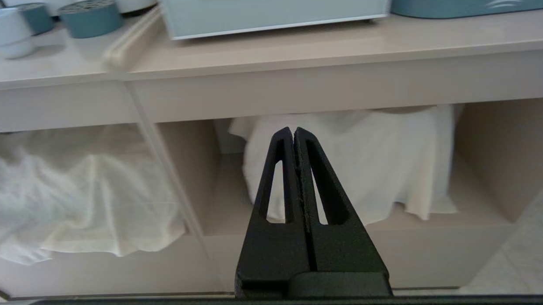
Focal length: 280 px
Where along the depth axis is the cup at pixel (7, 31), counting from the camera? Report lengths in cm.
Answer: 51.6 cm
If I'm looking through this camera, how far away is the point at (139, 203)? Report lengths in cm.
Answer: 78.2 cm
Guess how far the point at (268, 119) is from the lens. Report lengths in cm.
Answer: 64.7 cm
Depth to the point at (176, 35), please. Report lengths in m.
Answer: 0.499 m
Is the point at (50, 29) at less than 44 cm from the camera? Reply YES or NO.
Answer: NO
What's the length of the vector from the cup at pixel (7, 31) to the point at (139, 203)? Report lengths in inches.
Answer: 18.1 in
